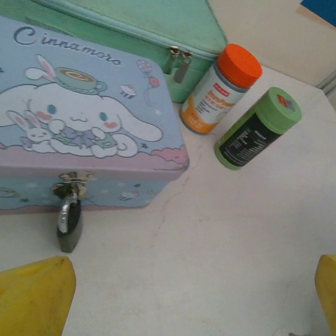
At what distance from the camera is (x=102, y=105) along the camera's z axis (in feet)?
0.698

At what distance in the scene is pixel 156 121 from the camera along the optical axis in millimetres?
231

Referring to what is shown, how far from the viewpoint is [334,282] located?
7.9cm

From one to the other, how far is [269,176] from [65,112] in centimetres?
29.9

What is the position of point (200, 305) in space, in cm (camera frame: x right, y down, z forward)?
(2.9, 12.3, 24.4)

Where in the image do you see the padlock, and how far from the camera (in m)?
(69, 222), 0.201 m

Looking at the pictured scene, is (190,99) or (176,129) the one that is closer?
(176,129)

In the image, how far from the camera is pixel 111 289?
0.219 metres

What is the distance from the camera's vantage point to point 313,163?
0.476 meters

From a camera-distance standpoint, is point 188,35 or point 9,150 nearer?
point 9,150

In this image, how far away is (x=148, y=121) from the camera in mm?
227

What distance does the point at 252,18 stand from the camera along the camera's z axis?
1.755 ft

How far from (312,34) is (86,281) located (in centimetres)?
66.8

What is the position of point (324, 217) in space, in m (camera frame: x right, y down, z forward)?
(0.241, 0.077, 0.404)

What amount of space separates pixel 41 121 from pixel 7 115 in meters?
0.018

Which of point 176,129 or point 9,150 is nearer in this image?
point 9,150

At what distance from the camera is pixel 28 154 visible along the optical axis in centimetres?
16.7

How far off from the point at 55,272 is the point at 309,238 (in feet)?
1.193
